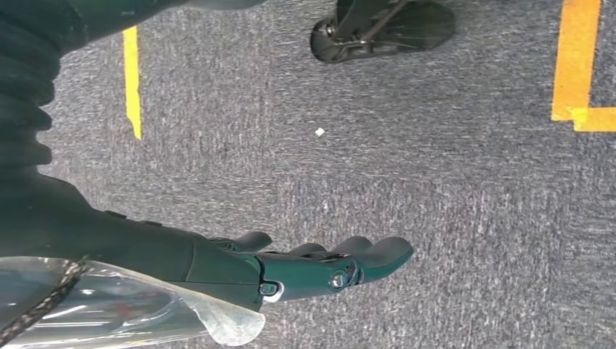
> How far from the camera would you say the surface at (x=407, y=230) is (m)? A rough figure will do. Digits only.
0.54
> how far apart the surface at (x=375, y=36) and the surface at (x=399, y=228)
(Unit: m) A rough figure will do. Digits only.
0.33
> Guess how far the surface at (x=399, y=228) is from the lens. (Unit: m) A rough figure will do. Digits only.
0.55
